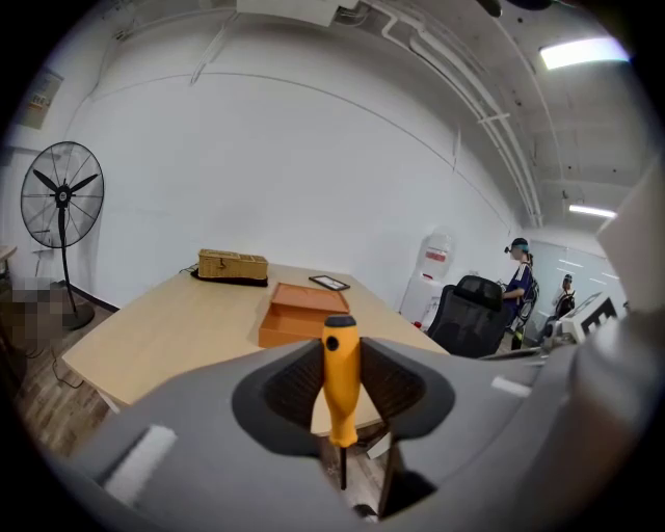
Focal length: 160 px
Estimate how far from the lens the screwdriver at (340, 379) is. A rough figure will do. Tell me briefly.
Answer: About 10 cm from the camera.
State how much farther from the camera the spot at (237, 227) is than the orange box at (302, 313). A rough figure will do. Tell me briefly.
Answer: The spot at (237, 227) is 47 cm farther back.
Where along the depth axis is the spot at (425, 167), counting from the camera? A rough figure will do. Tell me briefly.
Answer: Depth: 126 cm.
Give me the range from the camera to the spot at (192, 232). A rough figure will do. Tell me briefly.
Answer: Roughly 83 cm from the viewpoint.
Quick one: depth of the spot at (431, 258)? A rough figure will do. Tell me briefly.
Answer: Close to 133 cm.
